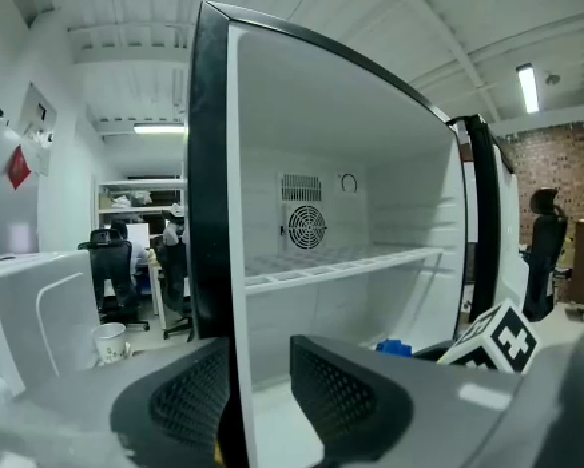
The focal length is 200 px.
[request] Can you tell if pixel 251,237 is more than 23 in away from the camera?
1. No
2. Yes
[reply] 1
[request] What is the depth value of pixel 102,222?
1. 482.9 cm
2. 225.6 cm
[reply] 2
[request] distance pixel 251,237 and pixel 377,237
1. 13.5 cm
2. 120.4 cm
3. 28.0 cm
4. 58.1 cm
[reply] 3
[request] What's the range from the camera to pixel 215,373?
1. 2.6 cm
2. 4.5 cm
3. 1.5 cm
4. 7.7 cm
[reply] 4
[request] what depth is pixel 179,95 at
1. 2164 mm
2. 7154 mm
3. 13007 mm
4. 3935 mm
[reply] 1
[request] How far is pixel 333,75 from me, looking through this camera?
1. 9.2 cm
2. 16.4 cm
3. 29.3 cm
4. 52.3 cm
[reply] 2
